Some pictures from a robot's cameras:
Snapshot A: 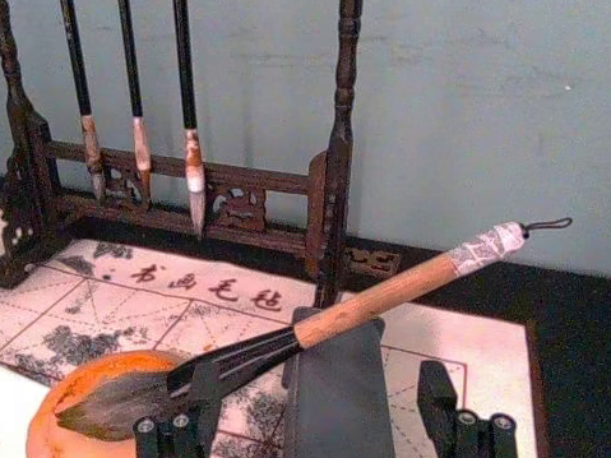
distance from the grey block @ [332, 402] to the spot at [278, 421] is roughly eight centimetres
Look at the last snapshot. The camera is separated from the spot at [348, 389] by twenty-three centimetres.
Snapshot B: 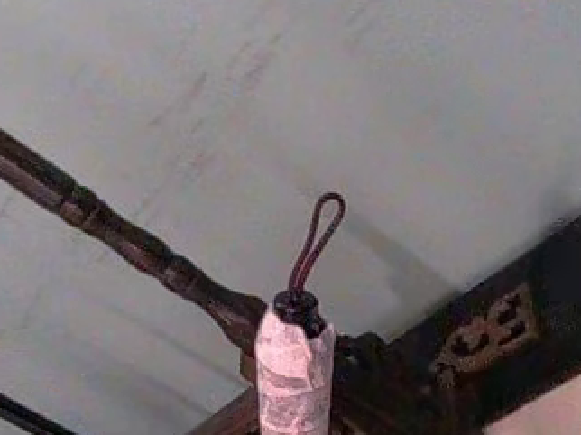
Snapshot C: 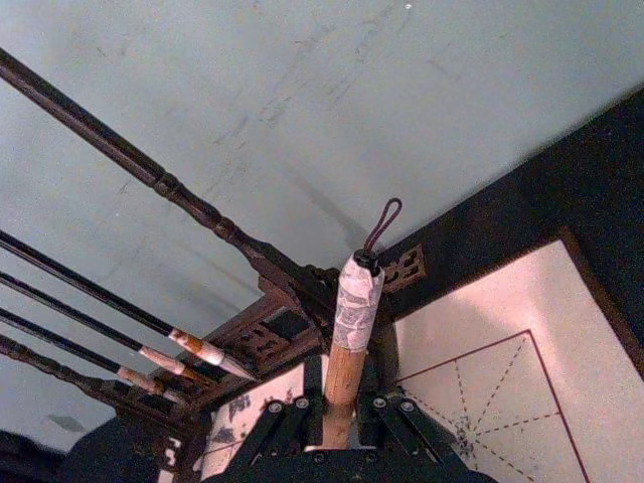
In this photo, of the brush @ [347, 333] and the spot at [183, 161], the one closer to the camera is the brush @ [347, 333].
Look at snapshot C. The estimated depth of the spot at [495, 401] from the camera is twenty-three centimetres.
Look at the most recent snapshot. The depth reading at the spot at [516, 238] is twenty-eight centimetres.
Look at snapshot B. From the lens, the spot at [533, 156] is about thirty-five centimetres away.
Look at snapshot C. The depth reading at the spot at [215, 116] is thirty-two centimetres.
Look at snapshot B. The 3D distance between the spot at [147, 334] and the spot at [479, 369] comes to twenty-one centimetres.
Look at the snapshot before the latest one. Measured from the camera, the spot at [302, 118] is thirty-four centimetres away.
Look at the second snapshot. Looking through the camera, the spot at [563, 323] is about thirty-two centimetres away.
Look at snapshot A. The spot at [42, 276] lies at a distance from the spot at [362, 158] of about twenty-nine centimetres.
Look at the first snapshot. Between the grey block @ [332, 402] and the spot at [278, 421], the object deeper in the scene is the spot at [278, 421].
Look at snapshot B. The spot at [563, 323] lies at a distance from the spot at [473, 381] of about five centimetres.
